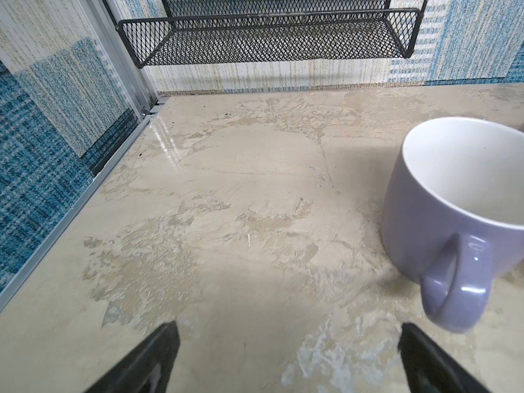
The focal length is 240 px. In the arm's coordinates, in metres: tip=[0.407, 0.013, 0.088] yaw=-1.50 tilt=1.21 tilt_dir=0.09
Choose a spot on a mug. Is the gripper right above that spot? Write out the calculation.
Mug: at (456, 230)
Where the gripper would land: (294, 350)
Offset right in the image ≈ 0.087 m
Offset up in the image ≈ 0.035 m
Image right, in the arm's axes = (cos(yaw), sin(yaw)) = (cos(-1.50), sin(-1.50)) = (0.071, -0.997)
Image up, in the arm's axes = (-sin(yaw), cos(yaw)) = (0.997, 0.071)
Move = offset right × image right + offset up × image up = 0.087 × (0.071, -0.997) + 0.035 × (0.997, 0.071) = (0.041, -0.084) m
New position = tip + move = (0.407, 0.013) + (0.041, -0.084) = (0.448, -0.071) m
Length of the move = √(0.041² + (-0.084)²) = 0.093 m
Lined up (within 0.02 m)? 0.093 ≥ 0.02, so no
